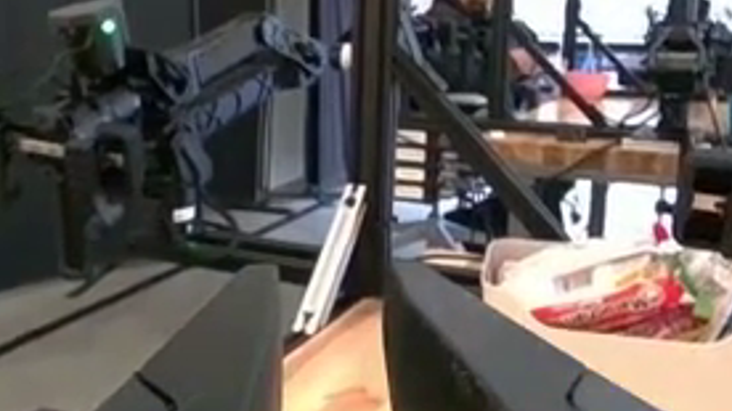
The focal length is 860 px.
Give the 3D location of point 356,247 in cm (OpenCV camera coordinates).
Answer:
(-1.1, 3.8, 81.2)

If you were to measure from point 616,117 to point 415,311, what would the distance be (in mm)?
1956

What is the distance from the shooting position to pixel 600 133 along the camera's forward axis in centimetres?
183.0

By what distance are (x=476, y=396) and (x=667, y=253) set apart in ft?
1.921

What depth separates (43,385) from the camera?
255.0cm

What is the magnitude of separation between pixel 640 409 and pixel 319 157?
4.734m

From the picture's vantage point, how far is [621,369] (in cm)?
60.4

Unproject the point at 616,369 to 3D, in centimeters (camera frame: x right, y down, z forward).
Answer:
(16.5, 10.9, 60.4)

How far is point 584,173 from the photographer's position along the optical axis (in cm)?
174.4

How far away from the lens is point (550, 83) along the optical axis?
229.5 centimetres

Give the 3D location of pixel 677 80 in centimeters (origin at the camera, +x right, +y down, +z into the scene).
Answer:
(58.3, -23.8, 169.7)

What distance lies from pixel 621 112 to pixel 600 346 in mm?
1515

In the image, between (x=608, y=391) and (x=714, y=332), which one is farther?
(x=714, y=332)

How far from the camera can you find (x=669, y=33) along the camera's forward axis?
172.5 cm

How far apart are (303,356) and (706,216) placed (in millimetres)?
309

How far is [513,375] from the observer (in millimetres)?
77

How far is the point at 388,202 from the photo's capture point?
0.809 m

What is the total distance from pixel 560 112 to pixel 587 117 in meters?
0.107

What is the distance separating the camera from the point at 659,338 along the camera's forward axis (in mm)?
600
